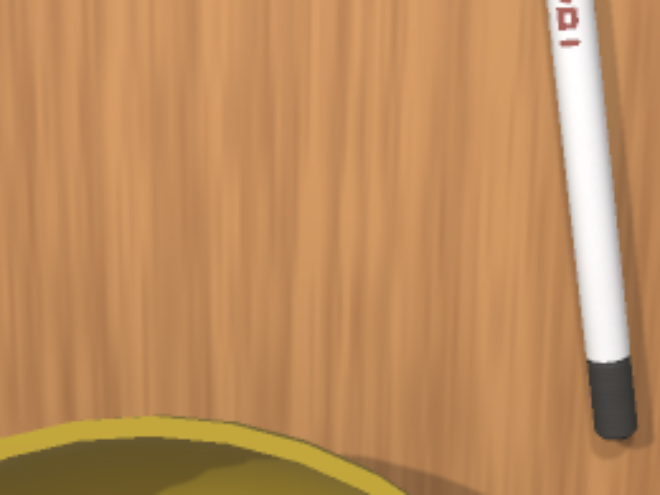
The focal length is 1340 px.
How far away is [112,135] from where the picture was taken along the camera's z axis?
215 mm

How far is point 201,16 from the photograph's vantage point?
8.17 inches

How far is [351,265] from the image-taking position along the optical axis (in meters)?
0.216

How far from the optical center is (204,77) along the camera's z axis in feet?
0.690

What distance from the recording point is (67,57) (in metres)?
0.212
